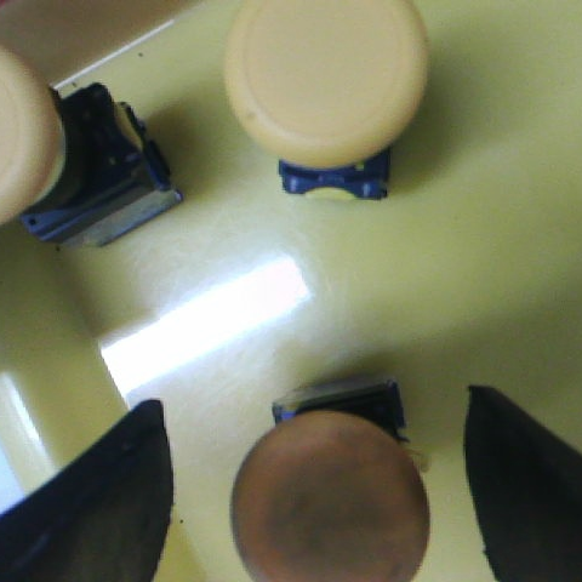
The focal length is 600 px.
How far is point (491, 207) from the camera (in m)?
0.184
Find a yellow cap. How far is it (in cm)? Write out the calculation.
Pixel: (327, 75)
Endpoints: (227, 84), (424, 84)
Span in the image = 424 - 227 = 197 px
True span ≈ 3.8 cm
Distance from the camera = focal length × true span / span in the image = 600 × 3.8 / 197 = 11.6 cm
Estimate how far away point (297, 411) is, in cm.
15.6
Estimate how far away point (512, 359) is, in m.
0.184
